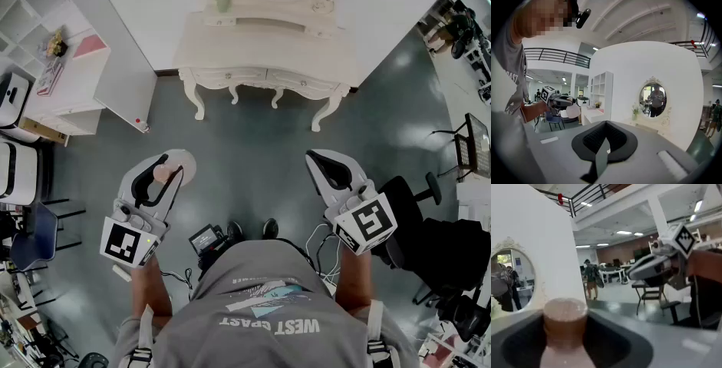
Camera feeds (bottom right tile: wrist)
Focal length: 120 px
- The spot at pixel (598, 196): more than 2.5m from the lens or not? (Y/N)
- Y
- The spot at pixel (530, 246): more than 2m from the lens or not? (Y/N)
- N
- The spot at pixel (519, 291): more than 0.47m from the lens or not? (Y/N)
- Y
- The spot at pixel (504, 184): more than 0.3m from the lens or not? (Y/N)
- Y
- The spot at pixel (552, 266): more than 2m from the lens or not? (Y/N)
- N
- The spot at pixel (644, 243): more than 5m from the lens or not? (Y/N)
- Y
